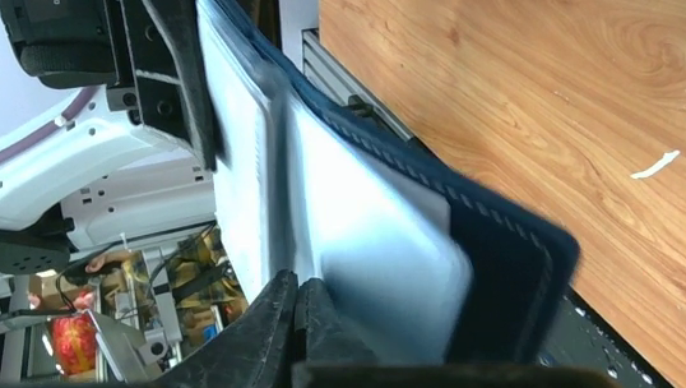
<question>Which is farther away in this picture, pixel (344, 296) or pixel (203, 81)? Answer in a sentence.</question>
<answer>Of pixel (344, 296) and pixel (203, 81), the one with the larger depth is pixel (203, 81).</answer>
<question>camera to pixel (576, 152) distance pls
Tell me briefly.</question>
<answer>Along the camera's viewing axis, pixel (576, 152) is 34.8 cm out.</answer>
<question>Which one's further back, pixel (82, 171) or pixel (7, 280)? Answer in a sentence.</question>
<answer>Comparing pixel (7, 280) and pixel (82, 171), the more distant object is pixel (7, 280).</answer>
<question>camera to pixel (488, 125) distance pls
Tell me briefly.</question>
<answer>The distance from the camera to pixel (488, 125) is 43.2 cm.</answer>
<question>Tell me the distance between the camera and pixel (467, 119). Answer in a sentence.</question>
<answer>The distance from the camera to pixel (467, 119) comes out to 46.0 cm.</answer>
